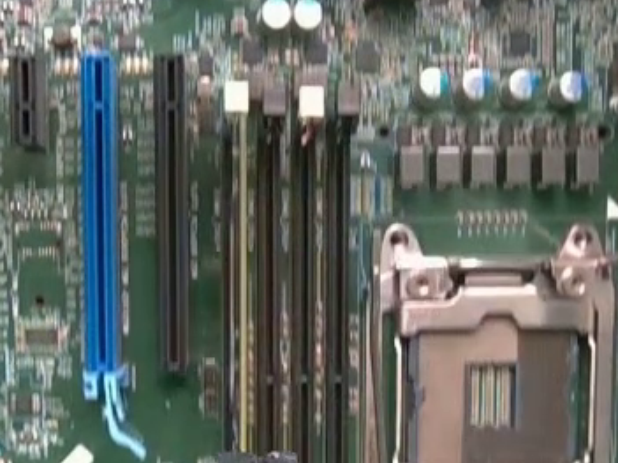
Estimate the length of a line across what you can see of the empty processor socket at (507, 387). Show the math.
True span: about 6.8 cm
Edge pixels: (394, 390), (611, 385)
Apparent span = sqrt((611 - 394)^2 + (390 - 385)^2) = 217 px
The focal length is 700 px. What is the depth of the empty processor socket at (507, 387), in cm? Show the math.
Distance from the camera = focal length * true span / apparent span = 700 * 6.8 / 217 = 21.9 cm
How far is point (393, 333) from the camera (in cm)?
20.9
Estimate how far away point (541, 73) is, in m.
0.208
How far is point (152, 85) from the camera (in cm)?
20.5
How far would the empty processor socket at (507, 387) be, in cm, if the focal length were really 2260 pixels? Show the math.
Distance from the camera = focal length * true span / apparent span = 2260 * 6.8 / 217 = 70.8 cm
